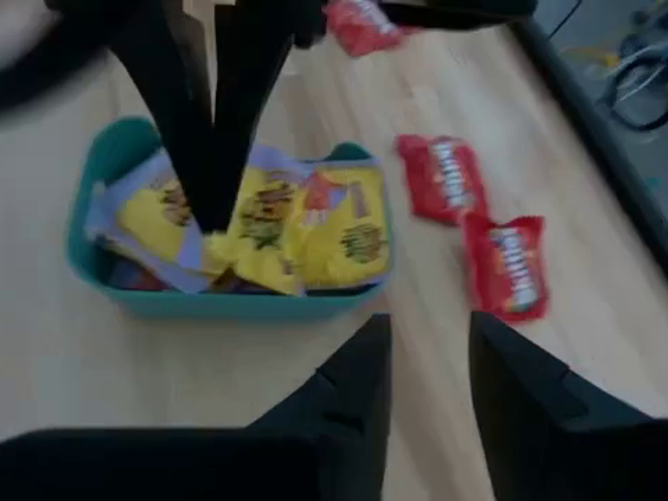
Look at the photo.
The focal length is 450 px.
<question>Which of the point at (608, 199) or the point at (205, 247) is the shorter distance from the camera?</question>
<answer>The point at (205, 247).</answer>
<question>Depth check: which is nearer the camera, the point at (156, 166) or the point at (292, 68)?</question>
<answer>The point at (156, 166).</answer>
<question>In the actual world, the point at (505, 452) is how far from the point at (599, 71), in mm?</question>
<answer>2374 mm.</answer>
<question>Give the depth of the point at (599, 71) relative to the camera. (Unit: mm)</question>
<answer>1951 mm.</answer>
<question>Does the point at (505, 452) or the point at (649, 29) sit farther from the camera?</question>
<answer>The point at (649, 29).</answer>
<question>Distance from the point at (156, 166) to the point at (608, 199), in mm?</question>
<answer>367 mm.</answer>
